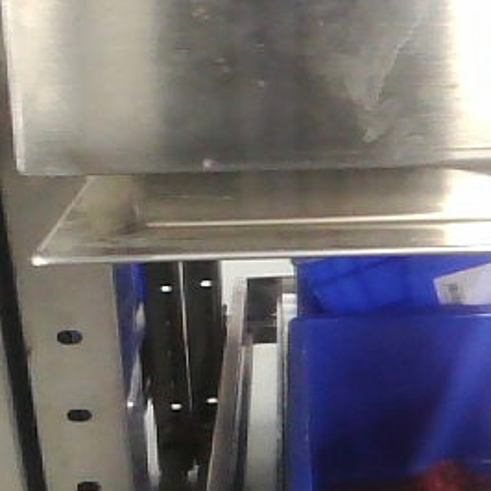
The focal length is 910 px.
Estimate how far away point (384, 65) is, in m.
0.28
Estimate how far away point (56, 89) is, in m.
0.28
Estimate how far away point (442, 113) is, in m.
0.29
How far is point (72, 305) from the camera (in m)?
0.46
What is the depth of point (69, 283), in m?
0.46
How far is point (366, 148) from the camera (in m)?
0.29
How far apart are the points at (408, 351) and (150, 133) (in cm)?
66.2
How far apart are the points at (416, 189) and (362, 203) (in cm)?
2.0
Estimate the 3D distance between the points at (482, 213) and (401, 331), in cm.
59.7
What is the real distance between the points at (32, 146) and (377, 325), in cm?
66.1
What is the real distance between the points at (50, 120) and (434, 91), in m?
0.12
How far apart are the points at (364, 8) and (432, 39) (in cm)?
2.3
